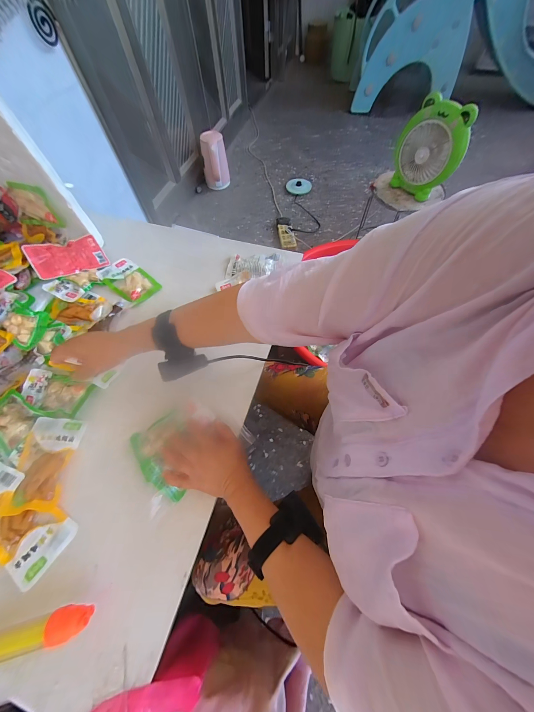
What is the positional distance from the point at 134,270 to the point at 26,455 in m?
0.41

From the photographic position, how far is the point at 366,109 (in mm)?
1918

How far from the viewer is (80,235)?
58.0 centimetres

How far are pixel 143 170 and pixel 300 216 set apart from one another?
790mm

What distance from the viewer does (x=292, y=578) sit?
0.26 meters

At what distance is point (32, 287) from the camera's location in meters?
0.51

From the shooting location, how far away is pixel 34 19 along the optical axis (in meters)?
0.63

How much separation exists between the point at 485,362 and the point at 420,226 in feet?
0.34

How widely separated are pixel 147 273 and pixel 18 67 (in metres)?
0.68

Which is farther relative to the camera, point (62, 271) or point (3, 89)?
point (3, 89)

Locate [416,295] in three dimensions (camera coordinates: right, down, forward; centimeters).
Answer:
(11.1, -4.5, 18.2)

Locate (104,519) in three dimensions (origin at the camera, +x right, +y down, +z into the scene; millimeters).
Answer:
(-240, 242, 362)

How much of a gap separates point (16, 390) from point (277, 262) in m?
0.55

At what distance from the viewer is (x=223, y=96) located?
1493 millimetres

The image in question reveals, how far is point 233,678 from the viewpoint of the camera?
0.35 meters

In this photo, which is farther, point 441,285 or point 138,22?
point 138,22

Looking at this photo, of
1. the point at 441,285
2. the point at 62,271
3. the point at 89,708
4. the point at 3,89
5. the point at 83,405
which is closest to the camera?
the point at 441,285

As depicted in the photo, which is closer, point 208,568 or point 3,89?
point 208,568

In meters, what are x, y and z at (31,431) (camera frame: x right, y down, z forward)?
(-0.387, 0.125, 0.403)

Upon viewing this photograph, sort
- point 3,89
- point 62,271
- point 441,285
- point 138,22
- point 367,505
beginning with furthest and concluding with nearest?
point 138,22 → point 3,89 → point 62,271 → point 367,505 → point 441,285

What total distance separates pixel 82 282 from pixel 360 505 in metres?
0.65

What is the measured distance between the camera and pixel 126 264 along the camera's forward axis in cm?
58.3

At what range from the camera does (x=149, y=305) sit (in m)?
0.53
